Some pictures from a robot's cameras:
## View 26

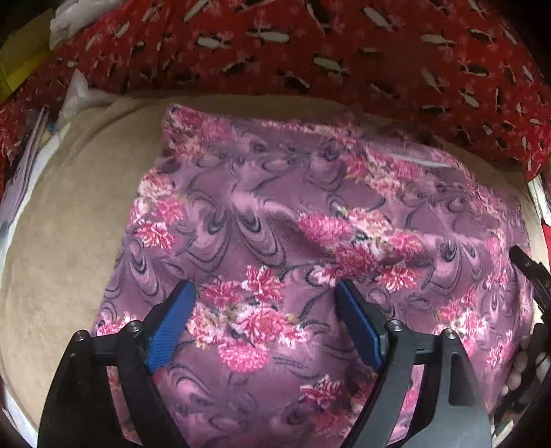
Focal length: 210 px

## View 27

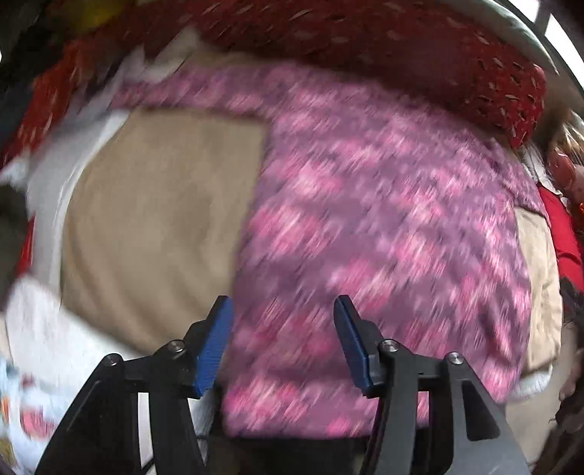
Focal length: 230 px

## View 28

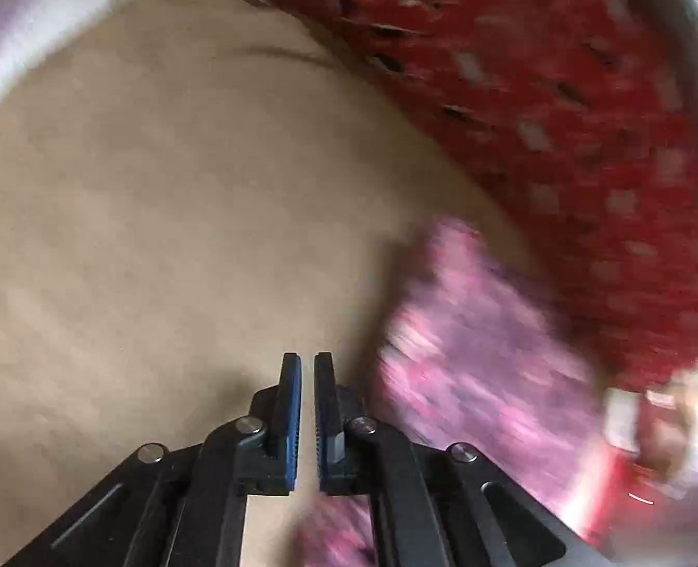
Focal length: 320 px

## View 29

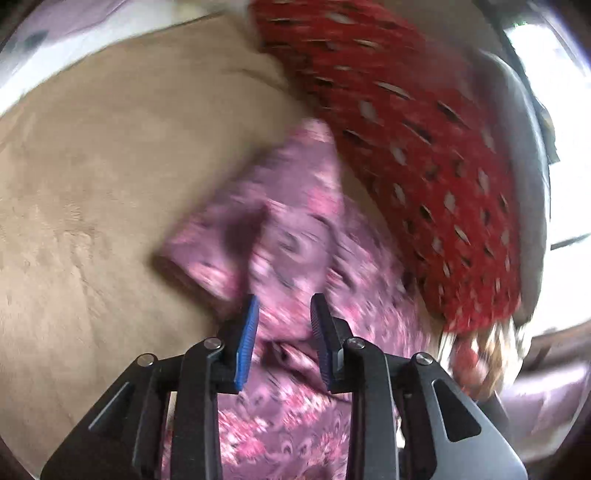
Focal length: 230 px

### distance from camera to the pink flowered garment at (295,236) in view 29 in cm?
16 cm

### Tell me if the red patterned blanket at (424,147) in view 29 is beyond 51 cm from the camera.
no

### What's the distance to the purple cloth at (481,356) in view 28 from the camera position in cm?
21 cm

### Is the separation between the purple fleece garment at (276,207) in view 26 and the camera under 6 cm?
no

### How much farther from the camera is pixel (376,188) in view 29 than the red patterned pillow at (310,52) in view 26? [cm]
21 cm

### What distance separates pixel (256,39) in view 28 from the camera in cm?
19 cm

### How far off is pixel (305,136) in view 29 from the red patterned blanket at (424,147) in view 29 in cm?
23 cm

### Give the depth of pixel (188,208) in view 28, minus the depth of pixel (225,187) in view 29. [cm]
-4 cm

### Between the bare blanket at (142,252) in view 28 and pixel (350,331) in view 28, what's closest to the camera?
the bare blanket at (142,252) in view 28

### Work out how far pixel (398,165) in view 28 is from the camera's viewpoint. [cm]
24 cm

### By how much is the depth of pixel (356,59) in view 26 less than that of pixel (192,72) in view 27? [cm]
16 cm

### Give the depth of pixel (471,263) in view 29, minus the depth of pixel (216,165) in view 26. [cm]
25 cm

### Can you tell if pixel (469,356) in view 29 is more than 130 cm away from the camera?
no

